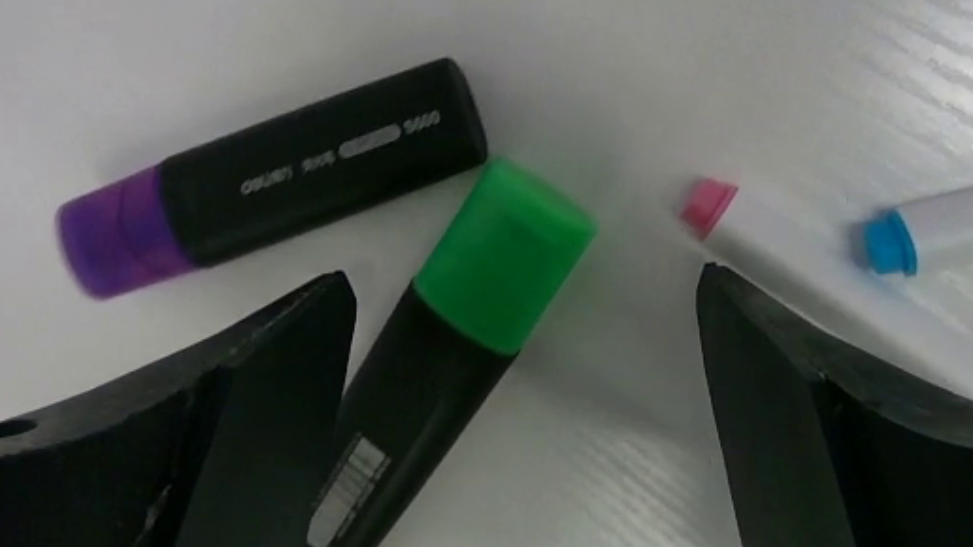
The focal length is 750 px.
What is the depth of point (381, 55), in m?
0.164
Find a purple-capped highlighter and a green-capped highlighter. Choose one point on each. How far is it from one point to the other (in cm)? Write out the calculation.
Purple-capped highlighter: pixel (304, 182), depth ≈ 15.8 cm
Green-capped highlighter: pixel (444, 363), depth ≈ 15.2 cm
Gap in the image plane ≈ 4.8 cm
Depth gap = 15.8 - 15.2 = 0.6 cm
Straight-line distance = √(gap in the image plane² + depth gap²) = √(4.8² + 0.6²) = 4.8 cm
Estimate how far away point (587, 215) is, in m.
0.154
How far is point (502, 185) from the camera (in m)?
0.146
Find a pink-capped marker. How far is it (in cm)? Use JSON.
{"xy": [755, 236], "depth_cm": 14.1}
